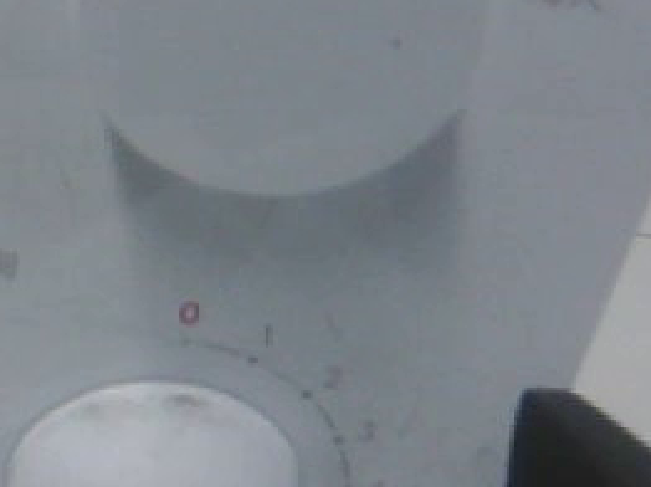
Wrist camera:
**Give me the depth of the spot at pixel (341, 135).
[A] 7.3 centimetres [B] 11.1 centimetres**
B

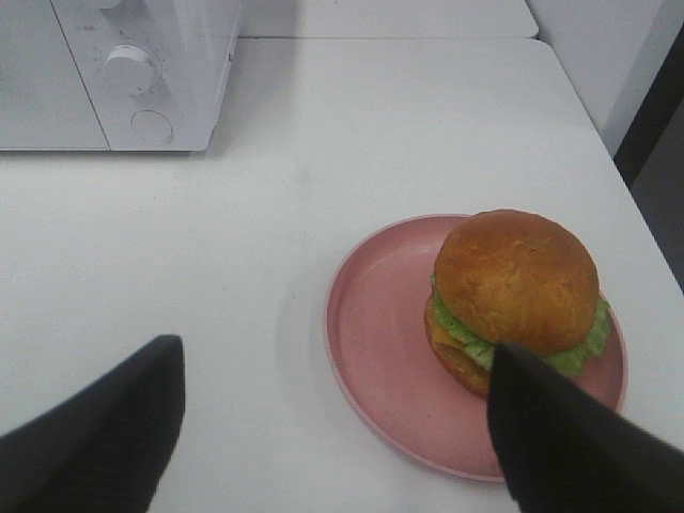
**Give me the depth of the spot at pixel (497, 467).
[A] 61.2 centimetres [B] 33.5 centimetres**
B

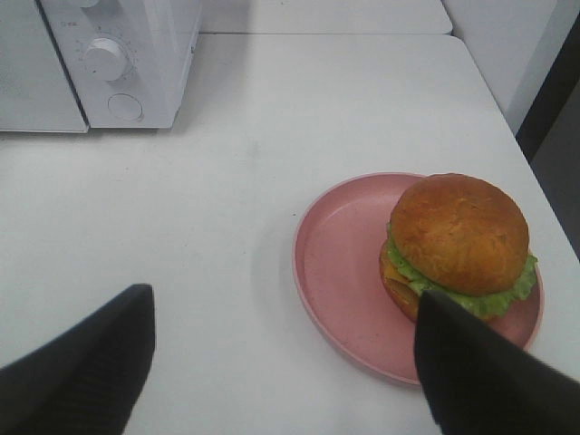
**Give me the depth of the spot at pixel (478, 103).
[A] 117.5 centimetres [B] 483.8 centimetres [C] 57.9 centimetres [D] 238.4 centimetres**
C

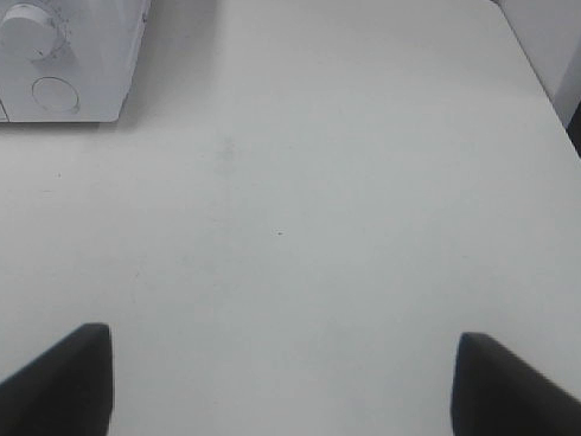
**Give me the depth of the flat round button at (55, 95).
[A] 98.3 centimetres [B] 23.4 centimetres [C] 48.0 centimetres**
C

